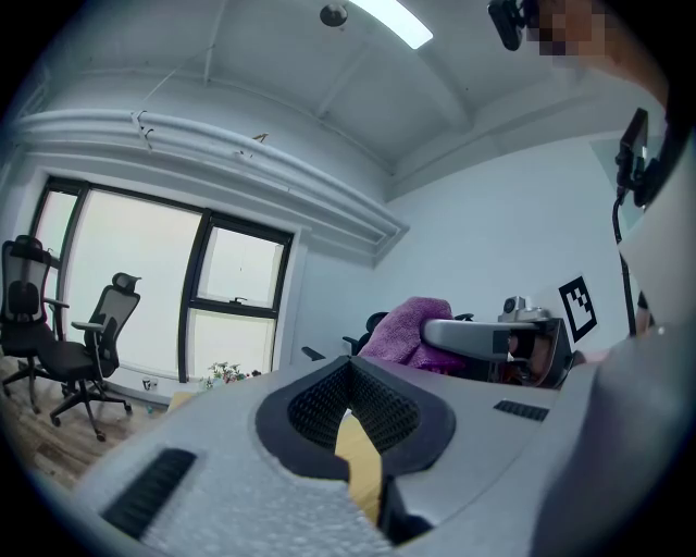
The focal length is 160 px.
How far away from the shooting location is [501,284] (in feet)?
3.075

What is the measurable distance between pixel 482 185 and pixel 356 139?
172.5 centimetres

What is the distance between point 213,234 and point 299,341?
136.2 cm

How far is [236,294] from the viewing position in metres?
1.474

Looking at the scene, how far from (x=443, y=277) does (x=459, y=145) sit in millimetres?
1574

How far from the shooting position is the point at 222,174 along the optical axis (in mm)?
1108

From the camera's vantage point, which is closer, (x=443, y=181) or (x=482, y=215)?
(x=482, y=215)

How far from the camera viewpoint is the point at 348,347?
70.98 inches

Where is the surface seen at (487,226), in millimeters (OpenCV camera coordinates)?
(1129, -401, 1075)

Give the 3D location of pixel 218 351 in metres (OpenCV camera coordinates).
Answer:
(-1.314, 0.765, 1.317)

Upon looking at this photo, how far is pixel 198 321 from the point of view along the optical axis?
48.72 inches

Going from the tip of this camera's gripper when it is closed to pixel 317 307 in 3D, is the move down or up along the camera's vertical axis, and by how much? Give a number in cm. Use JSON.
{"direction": "down", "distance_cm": 26.3}

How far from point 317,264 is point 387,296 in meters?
0.862

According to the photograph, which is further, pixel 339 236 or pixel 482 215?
pixel 339 236

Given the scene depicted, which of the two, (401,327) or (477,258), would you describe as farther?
(477,258)

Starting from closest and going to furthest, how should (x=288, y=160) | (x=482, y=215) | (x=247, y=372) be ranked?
(x=288, y=160) → (x=482, y=215) → (x=247, y=372)

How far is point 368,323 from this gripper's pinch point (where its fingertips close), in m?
1.072

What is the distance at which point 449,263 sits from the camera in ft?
4.330

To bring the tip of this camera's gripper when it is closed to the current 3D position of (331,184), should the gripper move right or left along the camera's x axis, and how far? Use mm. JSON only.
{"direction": "left", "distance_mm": 145}

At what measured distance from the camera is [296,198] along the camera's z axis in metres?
1.480

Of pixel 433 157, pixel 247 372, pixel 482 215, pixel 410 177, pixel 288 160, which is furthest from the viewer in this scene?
pixel 410 177

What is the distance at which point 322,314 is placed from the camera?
1657 millimetres

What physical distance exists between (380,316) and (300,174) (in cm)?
119.2

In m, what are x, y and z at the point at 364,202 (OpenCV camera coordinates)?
(0.145, -0.655, 1.395)

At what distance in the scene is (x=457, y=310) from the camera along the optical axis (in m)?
1.188

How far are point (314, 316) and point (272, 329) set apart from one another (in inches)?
19.79

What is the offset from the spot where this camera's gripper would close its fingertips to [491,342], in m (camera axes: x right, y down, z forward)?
(0.106, 0.000, -0.008)
